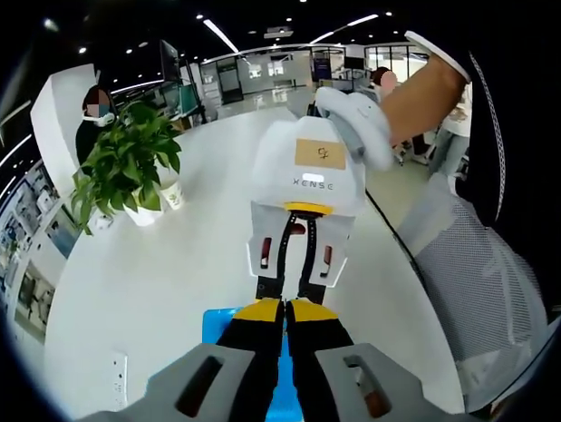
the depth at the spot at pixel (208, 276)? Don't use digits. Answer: Thirty-four centimetres
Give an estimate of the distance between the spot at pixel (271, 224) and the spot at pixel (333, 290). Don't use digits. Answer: Twenty centimetres
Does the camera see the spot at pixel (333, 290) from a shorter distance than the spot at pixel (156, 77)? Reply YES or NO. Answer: YES
